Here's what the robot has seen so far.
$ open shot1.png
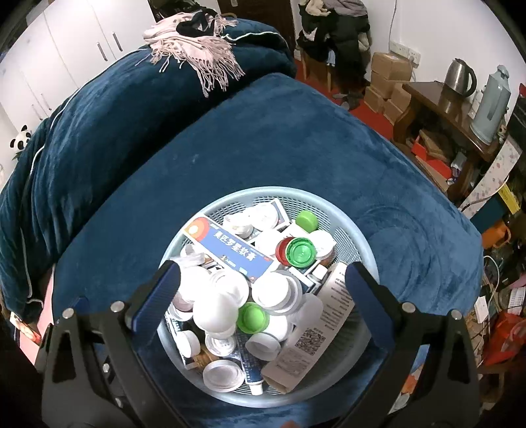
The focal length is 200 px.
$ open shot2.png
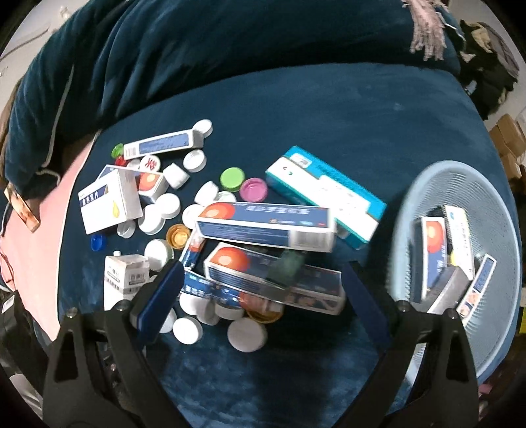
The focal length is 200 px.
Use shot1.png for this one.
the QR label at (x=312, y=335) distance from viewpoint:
146mm
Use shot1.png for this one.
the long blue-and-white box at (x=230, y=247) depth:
204mm
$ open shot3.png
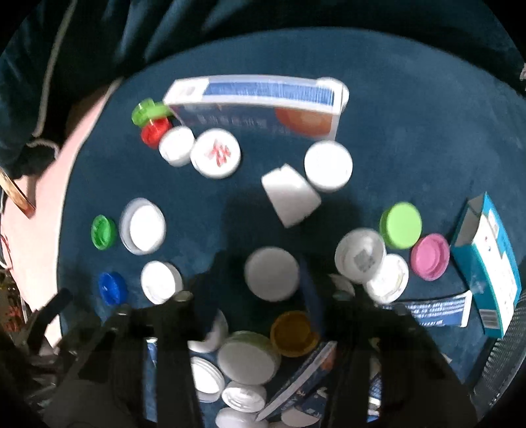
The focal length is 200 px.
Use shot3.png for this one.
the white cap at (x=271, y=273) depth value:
109mm
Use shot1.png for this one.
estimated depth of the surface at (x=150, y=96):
420mm
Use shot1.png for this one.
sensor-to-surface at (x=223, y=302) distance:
149mm
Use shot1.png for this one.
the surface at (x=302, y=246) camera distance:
191mm
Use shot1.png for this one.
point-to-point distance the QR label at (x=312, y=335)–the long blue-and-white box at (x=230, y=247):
119mm
